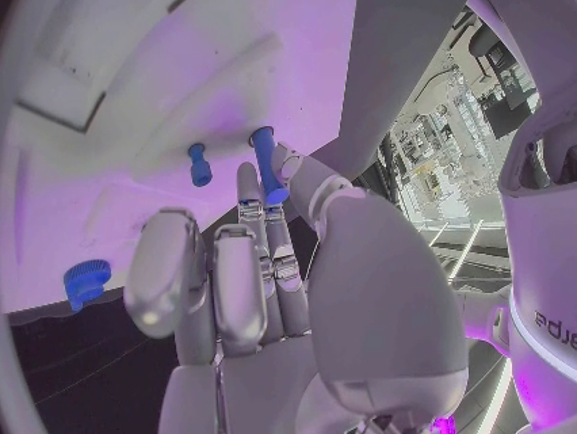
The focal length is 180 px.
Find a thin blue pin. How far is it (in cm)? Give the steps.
Pixel: (201, 174)
Endpoints: (193, 143), (204, 184)
Span in the image = √((204 − 193)² + (184 − 143)²) = 42 px
Actual span ≈ 2.4 cm
Distance = focal length × actual span / span in the image = 180 × 2.4 / 42 = 10.3 cm
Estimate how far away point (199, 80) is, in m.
0.067
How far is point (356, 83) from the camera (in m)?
0.151
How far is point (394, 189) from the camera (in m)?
0.621
